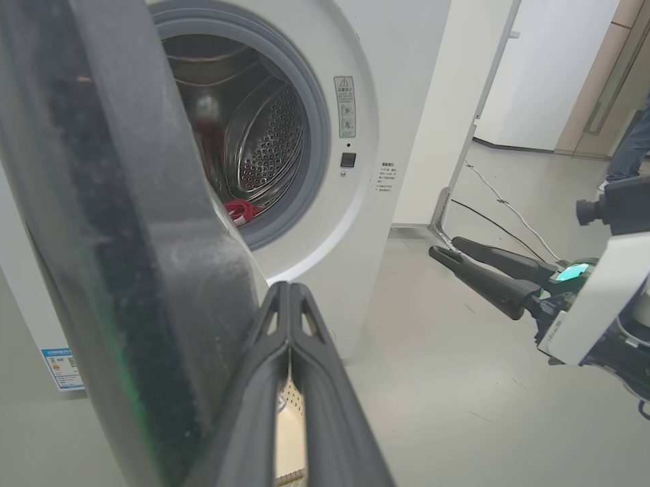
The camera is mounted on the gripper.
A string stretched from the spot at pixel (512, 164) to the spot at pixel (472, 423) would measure 250.5 cm.
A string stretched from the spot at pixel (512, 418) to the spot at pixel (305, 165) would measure 63.9 cm.
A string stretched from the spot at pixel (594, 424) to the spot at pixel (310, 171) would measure 76.9 cm.
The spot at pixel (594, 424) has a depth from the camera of 70.6 cm.
